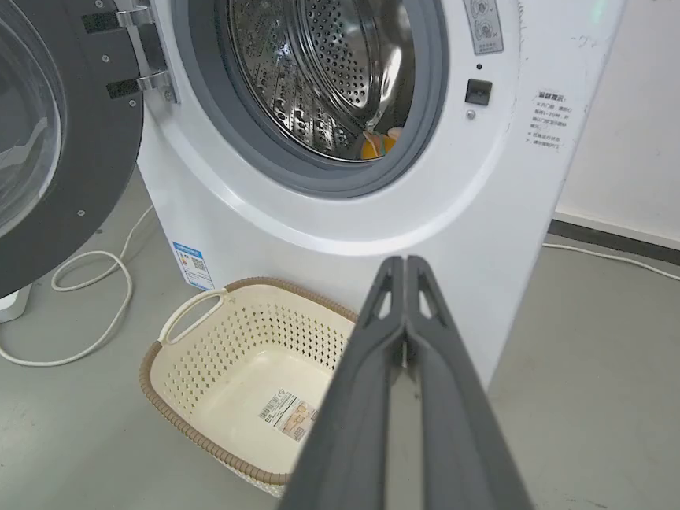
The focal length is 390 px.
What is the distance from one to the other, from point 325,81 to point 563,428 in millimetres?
803

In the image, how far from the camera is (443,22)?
32.9 cm

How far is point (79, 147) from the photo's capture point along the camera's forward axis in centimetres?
48.4

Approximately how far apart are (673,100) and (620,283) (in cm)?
39.6

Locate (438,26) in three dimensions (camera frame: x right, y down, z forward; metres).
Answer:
(0.087, -0.206, 0.330)

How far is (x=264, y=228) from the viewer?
598 millimetres

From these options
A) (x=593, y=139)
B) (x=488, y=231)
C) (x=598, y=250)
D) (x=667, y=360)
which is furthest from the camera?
(x=598, y=250)

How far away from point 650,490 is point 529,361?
0.251 metres

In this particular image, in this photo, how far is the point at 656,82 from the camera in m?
0.644

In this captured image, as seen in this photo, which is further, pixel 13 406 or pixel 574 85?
pixel 13 406

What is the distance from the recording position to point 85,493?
571mm

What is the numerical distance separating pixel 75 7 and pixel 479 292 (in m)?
0.550

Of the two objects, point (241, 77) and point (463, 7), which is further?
point (241, 77)

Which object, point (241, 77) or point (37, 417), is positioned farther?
point (37, 417)

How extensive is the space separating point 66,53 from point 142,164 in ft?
0.741

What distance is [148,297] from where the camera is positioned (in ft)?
2.810

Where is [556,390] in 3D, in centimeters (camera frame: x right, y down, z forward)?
(37.1, 23.5, 62.2)

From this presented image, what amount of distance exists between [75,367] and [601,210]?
1125 mm

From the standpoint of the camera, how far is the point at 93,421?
65.4 centimetres

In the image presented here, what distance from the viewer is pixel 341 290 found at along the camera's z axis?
1.949 ft

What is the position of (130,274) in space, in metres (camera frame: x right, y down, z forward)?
(-0.460, 0.042, 0.916)

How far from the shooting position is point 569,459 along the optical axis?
53.8cm

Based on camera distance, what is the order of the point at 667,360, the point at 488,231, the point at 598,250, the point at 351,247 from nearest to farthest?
the point at 488,231, the point at 351,247, the point at 667,360, the point at 598,250
